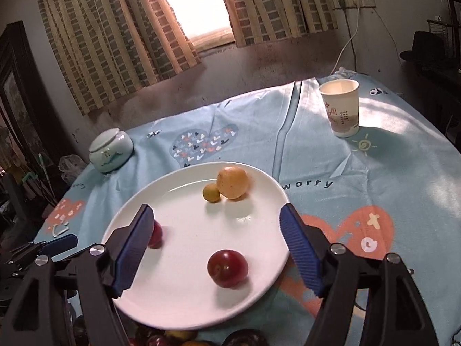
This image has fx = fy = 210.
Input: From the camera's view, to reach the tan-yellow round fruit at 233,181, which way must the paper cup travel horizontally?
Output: left
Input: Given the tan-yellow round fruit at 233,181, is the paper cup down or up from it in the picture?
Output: up
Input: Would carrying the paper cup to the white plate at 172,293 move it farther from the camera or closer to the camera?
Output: closer
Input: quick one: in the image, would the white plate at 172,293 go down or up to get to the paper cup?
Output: up
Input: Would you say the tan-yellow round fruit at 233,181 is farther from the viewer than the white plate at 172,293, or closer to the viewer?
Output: farther
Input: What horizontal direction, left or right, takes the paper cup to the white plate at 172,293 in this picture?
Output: left
